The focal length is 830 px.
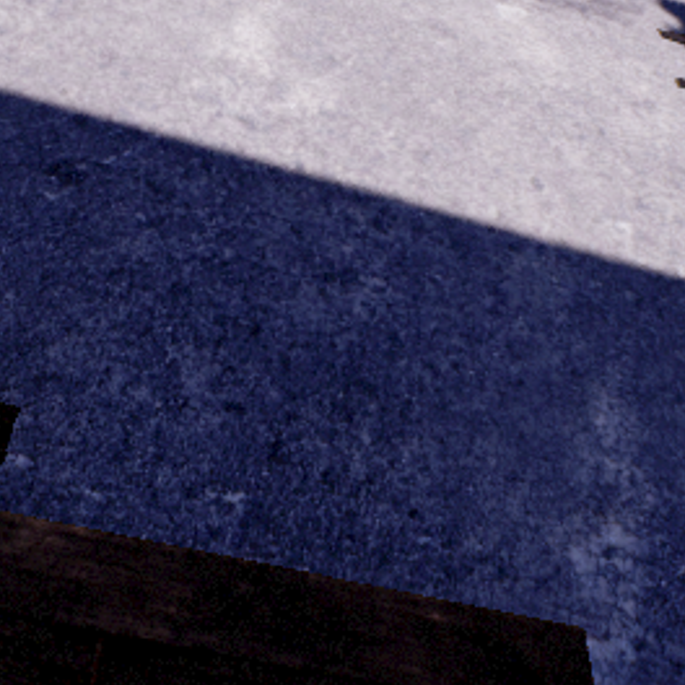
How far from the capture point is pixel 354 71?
223 inches

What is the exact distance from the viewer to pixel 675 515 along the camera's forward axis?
4.82 meters

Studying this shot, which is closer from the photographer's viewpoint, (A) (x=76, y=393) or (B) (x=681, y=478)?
(A) (x=76, y=393)

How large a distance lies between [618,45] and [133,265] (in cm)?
476

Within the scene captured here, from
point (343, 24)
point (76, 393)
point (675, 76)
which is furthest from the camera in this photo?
point (675, 76)

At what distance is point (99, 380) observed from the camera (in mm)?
3961

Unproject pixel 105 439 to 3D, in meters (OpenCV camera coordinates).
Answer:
(-1.09, 0.42, 3.85)

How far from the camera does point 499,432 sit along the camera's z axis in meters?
4.66

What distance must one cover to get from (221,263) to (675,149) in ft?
12.4

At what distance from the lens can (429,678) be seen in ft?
6.24

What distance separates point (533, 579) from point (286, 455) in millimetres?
1245

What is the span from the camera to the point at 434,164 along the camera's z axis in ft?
17.9

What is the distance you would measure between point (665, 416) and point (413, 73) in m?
2.68

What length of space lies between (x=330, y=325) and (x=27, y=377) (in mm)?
1607

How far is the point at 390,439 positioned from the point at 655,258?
2453 mm

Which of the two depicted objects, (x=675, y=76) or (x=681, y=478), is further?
(x=675, y=76)

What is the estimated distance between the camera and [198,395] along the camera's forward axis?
412 cm

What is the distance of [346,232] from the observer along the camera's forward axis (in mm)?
4931

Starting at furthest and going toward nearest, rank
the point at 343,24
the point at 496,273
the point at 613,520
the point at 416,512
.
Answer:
the point at 343,24 → the point at 496,273 → the point at 613,520 → the point at 416,512

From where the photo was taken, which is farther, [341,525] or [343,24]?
[343,24]

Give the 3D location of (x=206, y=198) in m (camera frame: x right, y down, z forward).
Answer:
(-0.79, -0.83, 4.68)

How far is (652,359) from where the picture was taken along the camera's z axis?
529 cm

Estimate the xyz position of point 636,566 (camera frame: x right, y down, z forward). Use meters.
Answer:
(1.35, 0.99, 4.58)
